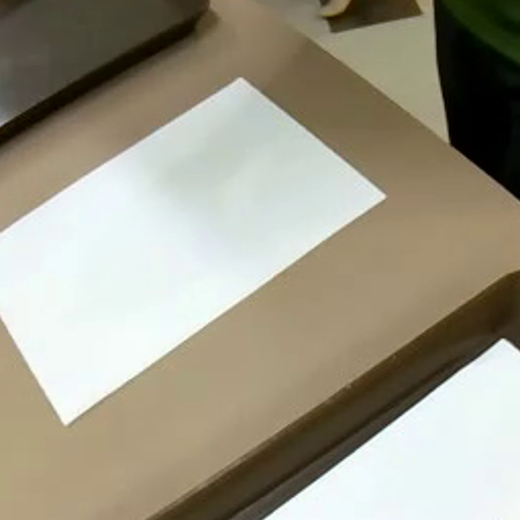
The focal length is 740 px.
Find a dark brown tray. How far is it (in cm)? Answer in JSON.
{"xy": [94, 11], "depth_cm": 78.7}
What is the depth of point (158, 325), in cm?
53.6
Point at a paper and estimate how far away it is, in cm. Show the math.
Location: (180, 225)
Edges: (15, 340), (313, 136)
Size in the image = √((313 − 15)² + (340 − 136)²) = 361 px
True size ≈ 29.7 cm
Distance = focal length × true size / size in the image = 740 × 29.7 / 361 = 60.9 cm
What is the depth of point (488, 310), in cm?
46.6
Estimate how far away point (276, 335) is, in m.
0.51
